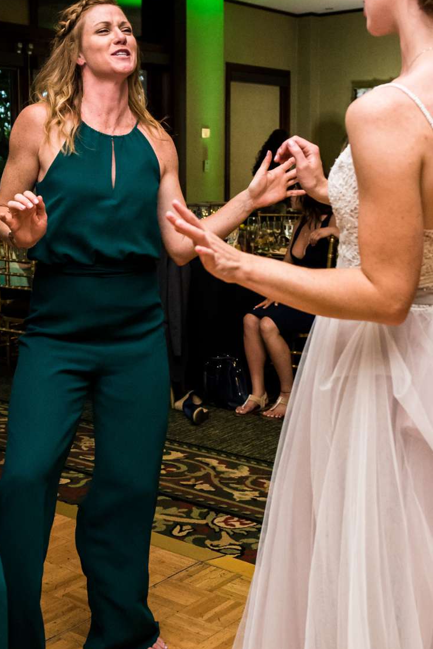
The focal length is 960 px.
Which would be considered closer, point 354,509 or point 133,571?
point 354,509

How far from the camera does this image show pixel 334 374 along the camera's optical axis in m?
1.75

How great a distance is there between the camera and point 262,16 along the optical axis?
40.6 feet

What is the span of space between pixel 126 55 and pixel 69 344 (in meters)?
0.76

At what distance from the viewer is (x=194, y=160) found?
1109 centimetres

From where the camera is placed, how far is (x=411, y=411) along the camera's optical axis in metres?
1.64

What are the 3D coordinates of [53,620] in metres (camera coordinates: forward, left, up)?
(2.80, 0.47, -0.85)

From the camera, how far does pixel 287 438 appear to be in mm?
1820

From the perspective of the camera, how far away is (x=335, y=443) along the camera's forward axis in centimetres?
171

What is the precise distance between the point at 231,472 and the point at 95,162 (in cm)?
206

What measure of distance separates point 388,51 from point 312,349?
37.6 feet

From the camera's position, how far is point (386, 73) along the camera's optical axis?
1260 centimetres

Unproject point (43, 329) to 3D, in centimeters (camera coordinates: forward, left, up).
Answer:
(238, 43, -1)

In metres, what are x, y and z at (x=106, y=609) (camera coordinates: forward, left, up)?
(2.53, 0.29, -0.73)

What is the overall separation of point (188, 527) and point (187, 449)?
3.28 feet

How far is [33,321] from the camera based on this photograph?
2.41 metres

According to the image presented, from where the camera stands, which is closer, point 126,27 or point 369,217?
point 369,217

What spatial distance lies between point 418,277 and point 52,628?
1.70 m

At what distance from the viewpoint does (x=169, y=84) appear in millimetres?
10958

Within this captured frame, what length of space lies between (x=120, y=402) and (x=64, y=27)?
102 centimetres

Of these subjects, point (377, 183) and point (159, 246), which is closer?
point (377, 183)
